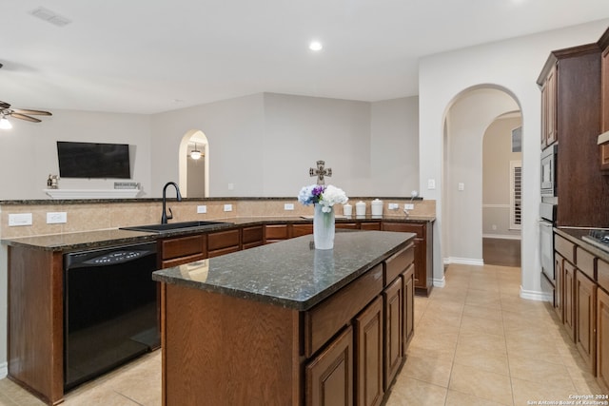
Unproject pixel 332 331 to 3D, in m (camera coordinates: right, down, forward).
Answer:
(0.10, 0.45, 1.13)

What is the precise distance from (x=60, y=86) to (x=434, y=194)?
219 inches

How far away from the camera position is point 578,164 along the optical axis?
2662 mm

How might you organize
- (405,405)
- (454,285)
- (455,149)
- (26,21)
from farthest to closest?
(455,149)
(454,285)
(26,21)
(405,405)

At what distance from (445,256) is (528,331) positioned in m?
2.57

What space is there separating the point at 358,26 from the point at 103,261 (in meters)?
3.00

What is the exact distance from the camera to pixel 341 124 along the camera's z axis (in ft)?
18.1

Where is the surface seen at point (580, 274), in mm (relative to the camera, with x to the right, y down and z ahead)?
(1744, 450, 2057)

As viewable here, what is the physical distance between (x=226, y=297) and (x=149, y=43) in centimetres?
349

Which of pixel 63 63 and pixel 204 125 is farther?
pixel 204 125

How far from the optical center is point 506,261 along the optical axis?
17.0ft

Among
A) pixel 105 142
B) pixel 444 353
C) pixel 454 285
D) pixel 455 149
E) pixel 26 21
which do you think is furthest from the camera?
pixel 105 142

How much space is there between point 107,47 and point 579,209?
4.86 metres

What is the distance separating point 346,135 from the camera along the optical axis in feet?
18.2

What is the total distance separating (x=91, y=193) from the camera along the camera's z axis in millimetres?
6363

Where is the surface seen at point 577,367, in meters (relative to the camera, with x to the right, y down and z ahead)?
(1.77, 1.07, 2.12)

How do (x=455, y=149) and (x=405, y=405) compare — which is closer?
(x=405, y=405)

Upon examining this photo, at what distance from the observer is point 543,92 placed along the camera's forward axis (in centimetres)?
323

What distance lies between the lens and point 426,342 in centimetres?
251

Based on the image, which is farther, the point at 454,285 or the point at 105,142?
the point at 105,142

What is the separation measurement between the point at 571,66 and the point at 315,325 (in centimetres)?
312

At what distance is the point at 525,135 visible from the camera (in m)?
3.40

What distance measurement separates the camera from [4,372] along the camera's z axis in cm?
208
